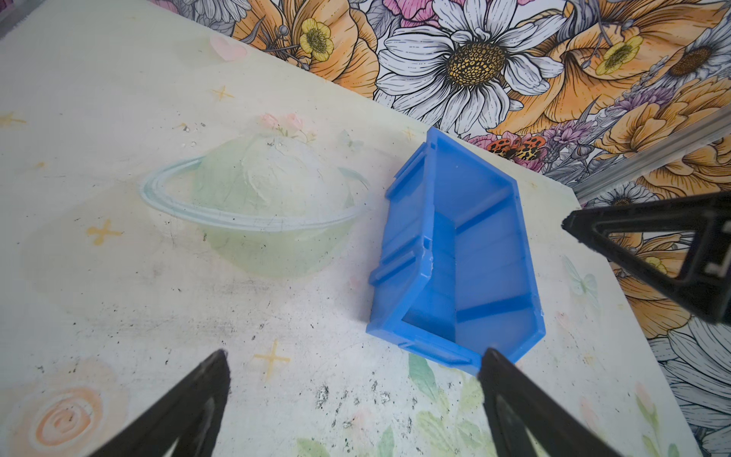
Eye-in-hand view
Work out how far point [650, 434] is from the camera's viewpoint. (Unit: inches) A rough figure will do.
About 17 in

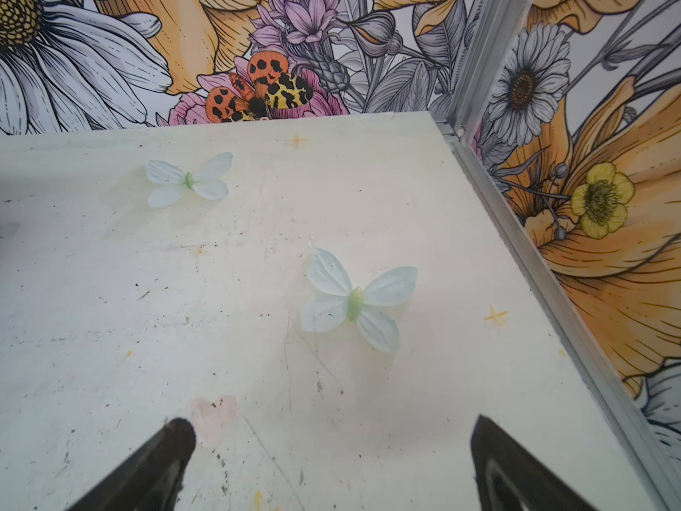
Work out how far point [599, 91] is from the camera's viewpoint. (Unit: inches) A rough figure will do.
About 11 in

